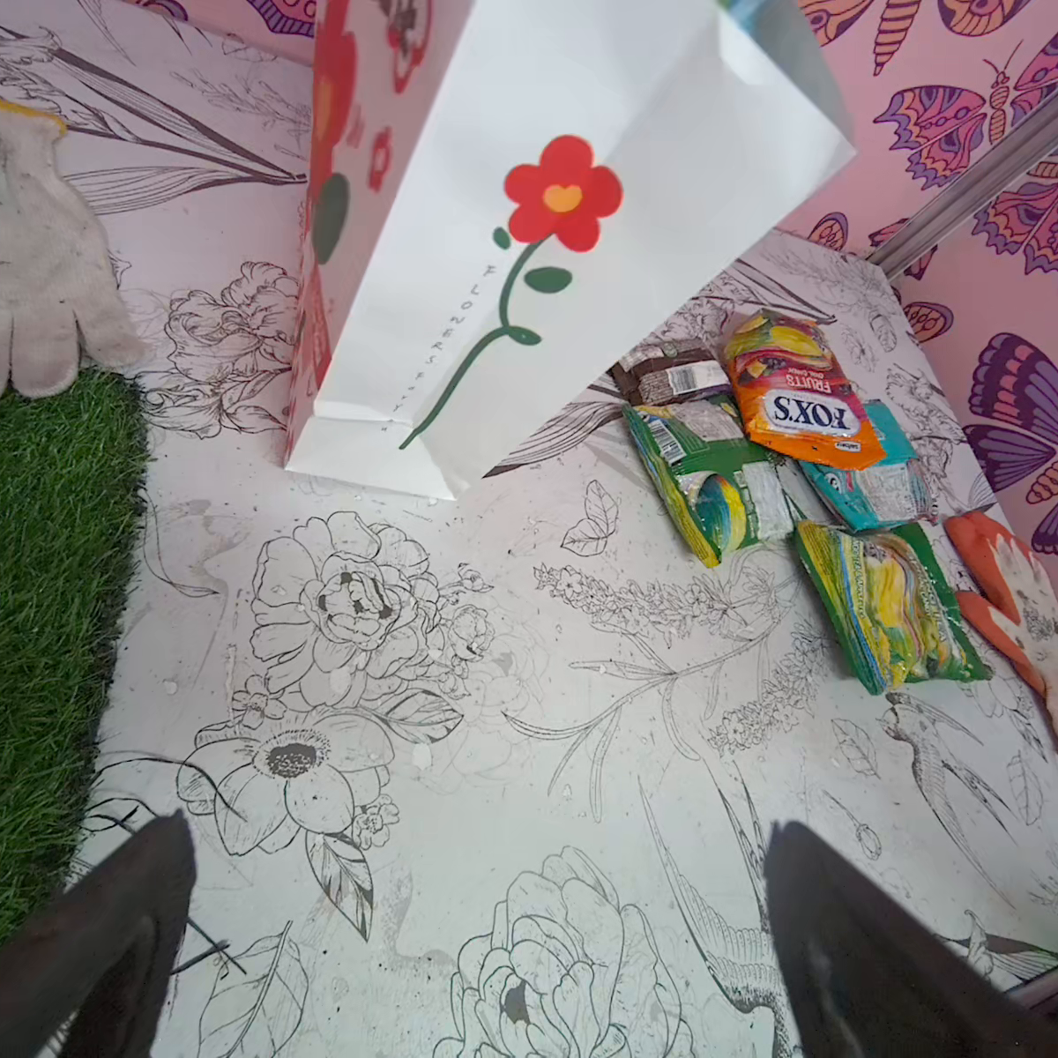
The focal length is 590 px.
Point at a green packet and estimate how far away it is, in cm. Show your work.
Location: (717, 475)
Endpoints: (686, 402), (761, 541)
Span in the image = √((761 − 686)² + (541 − 402)²) = 158 px
Real span ≈ 12.0 cm
Distance from the camera = focal length × real span ÷ span in the image = 590 × 12.0 ÷ 158 = 44.8 cm
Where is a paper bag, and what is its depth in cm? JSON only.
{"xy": [558, 156], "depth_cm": 17.8}
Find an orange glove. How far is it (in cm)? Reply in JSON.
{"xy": [1005, 567], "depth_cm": 58.6}
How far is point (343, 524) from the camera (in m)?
0.350
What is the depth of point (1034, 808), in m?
0.495
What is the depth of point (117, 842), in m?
0.252
